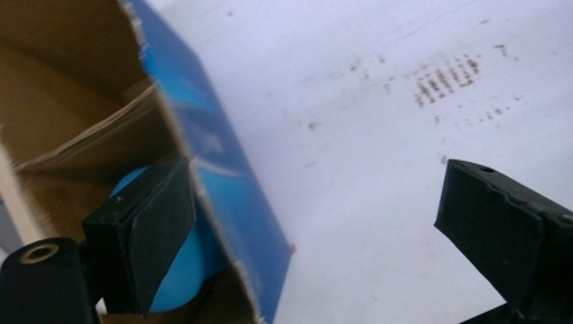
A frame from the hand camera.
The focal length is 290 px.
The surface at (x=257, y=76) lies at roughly 32.3 centimeters from the camera.
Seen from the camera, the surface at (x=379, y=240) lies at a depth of 31.3 centimeters.
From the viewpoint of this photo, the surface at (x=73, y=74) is 25.5 centimeters away.
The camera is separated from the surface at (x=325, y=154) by 31.7 centimeters.
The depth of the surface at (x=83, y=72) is 26.5 centimeters.
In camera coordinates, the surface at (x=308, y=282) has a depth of 31.8 centimeters.
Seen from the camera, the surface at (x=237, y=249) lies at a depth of 16.8 centimeters.
